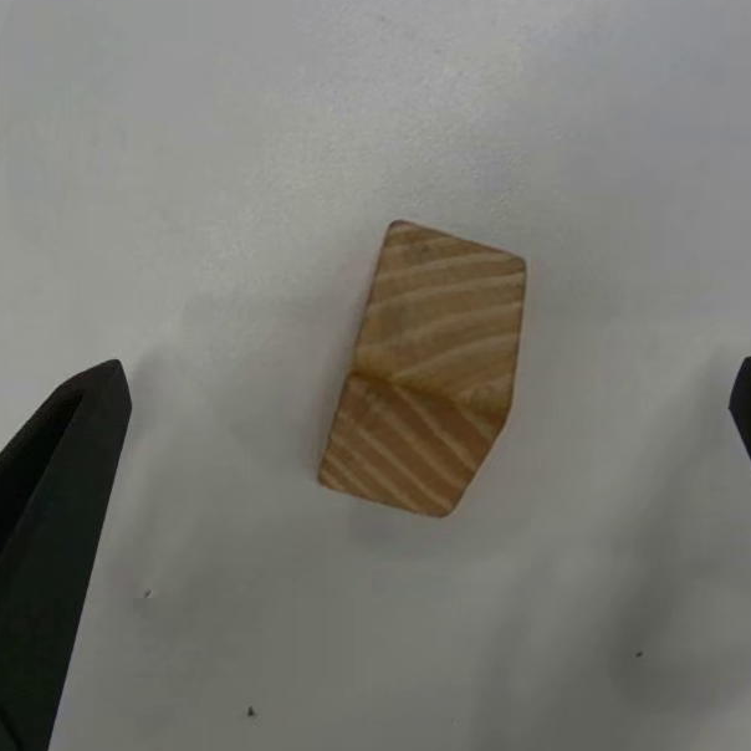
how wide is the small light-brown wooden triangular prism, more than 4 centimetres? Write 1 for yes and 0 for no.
0
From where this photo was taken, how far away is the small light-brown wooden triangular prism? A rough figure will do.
12 centimetres
